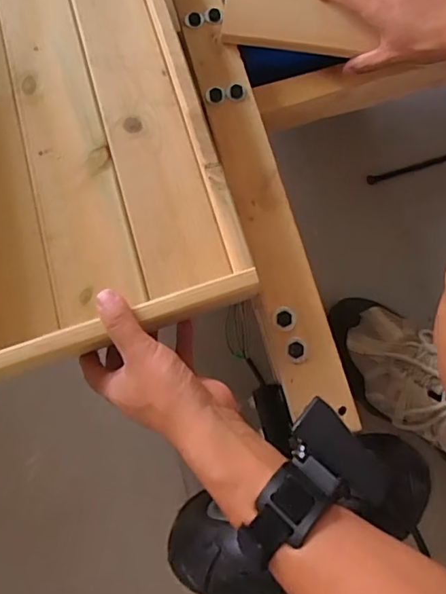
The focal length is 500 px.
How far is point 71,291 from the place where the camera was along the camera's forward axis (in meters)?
0.492

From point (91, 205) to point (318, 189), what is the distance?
1.078ft

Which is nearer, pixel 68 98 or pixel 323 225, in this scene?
pixel 68 98

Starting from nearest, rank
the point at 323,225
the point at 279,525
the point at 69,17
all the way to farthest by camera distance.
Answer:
the point at 279,525, the point at 69,17, the point at 323,225

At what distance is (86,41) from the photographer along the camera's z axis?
20.62 inches

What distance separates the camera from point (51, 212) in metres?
0.503

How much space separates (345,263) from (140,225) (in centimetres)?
31.3

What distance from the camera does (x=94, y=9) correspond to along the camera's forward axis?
0.527m

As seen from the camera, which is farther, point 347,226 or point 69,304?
point 347,226

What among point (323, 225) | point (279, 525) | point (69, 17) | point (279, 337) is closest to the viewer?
point (279, 525)

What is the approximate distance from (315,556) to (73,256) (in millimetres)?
320

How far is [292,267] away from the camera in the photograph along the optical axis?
1.565 ft

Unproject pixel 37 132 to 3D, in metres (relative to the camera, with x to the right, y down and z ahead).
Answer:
(-0.196, -0.176, 0.509)

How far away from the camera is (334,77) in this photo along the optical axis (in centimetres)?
53.0

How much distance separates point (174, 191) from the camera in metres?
0.497

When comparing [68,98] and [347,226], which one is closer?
[68,98]

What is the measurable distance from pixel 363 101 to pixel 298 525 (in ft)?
1.506

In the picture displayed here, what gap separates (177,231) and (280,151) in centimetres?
25.2

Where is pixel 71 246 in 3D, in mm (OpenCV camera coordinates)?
(-149, -55, 501)

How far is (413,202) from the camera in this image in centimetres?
69.6

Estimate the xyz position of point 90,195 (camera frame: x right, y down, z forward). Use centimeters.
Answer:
(-13.6, -10.7, 50.5)

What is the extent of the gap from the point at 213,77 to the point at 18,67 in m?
0.220

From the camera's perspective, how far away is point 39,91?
518mm
